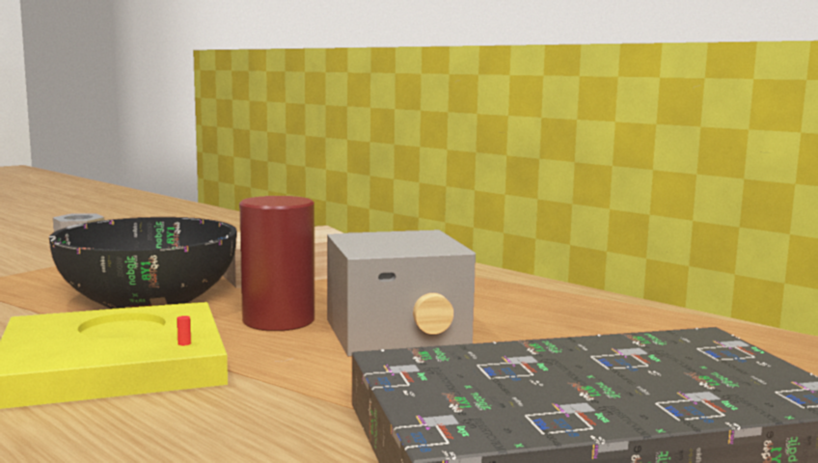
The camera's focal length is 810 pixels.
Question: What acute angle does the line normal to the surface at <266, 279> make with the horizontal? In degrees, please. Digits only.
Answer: 0

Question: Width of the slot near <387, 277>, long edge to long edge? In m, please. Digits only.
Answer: 0.005

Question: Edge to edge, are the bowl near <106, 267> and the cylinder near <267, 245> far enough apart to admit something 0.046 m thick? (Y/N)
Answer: N

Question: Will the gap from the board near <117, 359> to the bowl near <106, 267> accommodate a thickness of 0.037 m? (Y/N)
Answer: N

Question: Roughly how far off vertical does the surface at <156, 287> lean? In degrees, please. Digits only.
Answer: 33

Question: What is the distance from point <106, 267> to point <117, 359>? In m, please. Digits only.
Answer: 0.111

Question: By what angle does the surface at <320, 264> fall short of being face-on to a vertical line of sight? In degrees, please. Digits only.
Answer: 90

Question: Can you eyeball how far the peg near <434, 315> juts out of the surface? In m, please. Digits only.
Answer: 0.007

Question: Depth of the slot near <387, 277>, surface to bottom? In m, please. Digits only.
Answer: 0.005

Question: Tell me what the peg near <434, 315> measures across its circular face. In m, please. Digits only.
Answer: 0.021

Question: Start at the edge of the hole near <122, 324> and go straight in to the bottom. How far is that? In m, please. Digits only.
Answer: 0.004

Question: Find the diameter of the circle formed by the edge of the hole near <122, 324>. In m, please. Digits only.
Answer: 0.045

